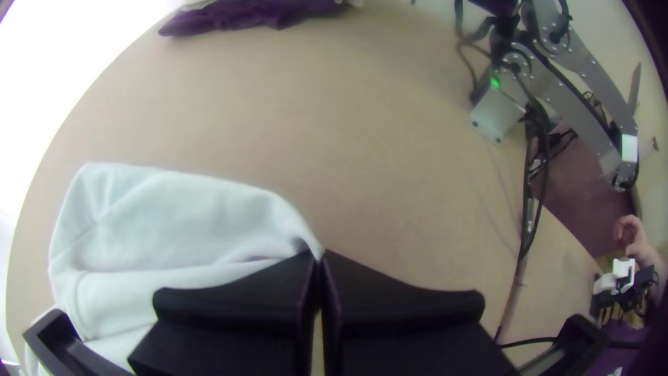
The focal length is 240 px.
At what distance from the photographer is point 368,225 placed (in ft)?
0.657

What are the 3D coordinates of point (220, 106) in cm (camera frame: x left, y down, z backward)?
(11.1, -9.8, -24.6)

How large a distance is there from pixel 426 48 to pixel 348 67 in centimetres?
15.3

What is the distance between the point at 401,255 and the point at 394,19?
1.305 feet

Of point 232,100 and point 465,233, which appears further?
point 232,100

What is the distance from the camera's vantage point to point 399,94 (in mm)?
257

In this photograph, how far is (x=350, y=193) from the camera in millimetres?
211

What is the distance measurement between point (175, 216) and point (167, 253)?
34 mm

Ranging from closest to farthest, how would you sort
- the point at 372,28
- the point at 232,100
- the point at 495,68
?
the point at 495,68 < the point at 232,100 < the point at 372,28

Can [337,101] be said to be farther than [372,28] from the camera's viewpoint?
No

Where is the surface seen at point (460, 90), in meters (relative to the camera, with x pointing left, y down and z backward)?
(-0.200, -0.143, -0.269)

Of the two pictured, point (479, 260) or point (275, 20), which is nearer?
point (479, 260)

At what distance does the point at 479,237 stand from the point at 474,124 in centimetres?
14.3

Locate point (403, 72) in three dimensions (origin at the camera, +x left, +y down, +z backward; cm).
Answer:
(-11.3, -15.7, -27.3)

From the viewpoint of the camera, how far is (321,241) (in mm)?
195

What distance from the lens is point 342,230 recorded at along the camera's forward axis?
198 millimetres

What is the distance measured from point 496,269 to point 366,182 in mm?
165

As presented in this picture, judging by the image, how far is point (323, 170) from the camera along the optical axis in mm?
218

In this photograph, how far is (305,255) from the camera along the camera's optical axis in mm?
96

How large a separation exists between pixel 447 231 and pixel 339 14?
1.227 feet

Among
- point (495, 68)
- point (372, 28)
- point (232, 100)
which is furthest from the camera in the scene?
point (372, 28)

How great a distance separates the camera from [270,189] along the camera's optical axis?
0.210 m

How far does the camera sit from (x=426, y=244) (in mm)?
194
